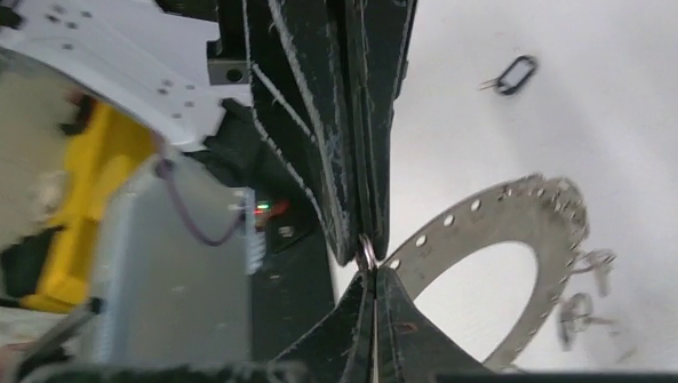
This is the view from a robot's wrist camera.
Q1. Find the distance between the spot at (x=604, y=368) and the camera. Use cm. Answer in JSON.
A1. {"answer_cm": 31.2}

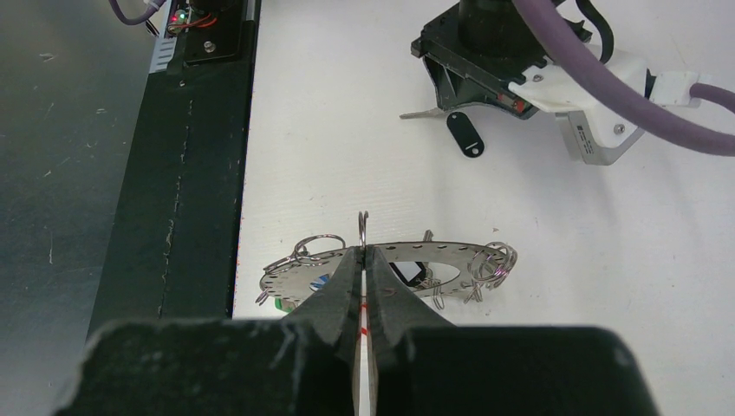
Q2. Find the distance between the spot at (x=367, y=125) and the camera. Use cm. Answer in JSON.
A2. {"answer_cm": 38.2}

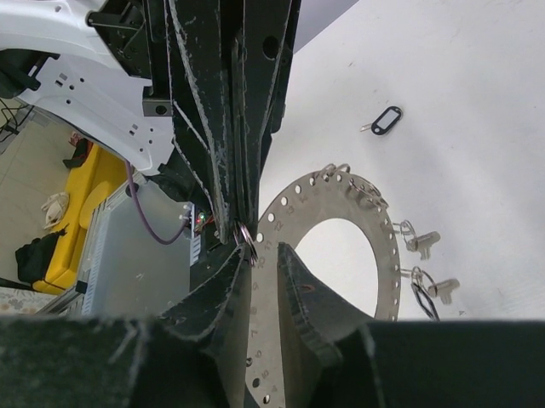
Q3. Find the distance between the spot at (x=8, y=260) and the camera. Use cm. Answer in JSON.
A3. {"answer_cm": 240.7}

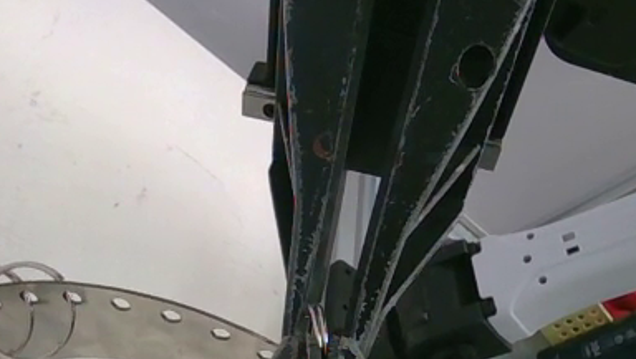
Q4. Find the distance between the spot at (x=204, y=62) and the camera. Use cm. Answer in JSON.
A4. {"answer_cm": 65.1}

